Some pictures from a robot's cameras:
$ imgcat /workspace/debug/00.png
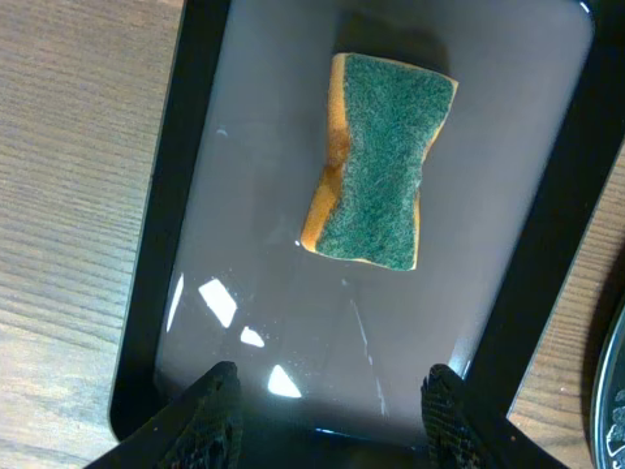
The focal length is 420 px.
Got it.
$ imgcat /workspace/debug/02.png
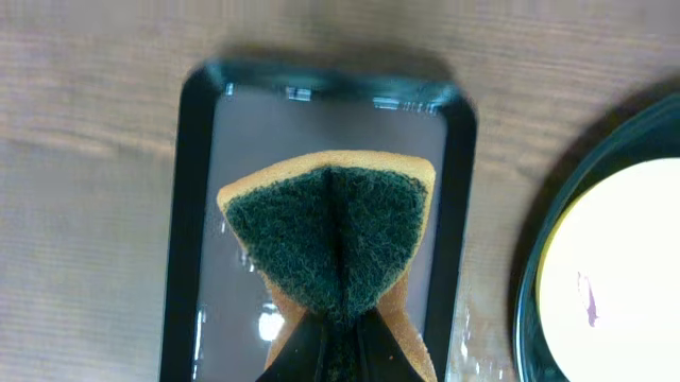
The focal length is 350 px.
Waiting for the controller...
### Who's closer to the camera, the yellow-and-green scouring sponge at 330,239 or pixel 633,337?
the yellow-and-green scouring sponge at 330,239

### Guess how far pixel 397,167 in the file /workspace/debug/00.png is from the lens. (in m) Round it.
approximately 0.18 meters

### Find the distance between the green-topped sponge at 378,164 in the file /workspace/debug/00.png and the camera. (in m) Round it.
approximately 0.18 meters

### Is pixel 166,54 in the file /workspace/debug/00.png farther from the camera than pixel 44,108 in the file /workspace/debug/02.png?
nope

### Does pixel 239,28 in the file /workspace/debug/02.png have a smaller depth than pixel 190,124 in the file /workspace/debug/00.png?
nope

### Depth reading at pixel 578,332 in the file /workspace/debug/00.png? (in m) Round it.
approximately 0.24 meters

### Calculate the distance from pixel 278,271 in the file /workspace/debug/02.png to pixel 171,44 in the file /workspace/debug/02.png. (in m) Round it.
approximately 0.24 meters

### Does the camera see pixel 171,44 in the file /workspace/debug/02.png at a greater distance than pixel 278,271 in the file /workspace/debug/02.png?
yep

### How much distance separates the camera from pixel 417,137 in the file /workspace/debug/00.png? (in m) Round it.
approximately 0.18 meters

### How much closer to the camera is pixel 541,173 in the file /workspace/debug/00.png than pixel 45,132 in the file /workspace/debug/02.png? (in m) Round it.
0.04 meters

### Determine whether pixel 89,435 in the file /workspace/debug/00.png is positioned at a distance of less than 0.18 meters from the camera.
nope

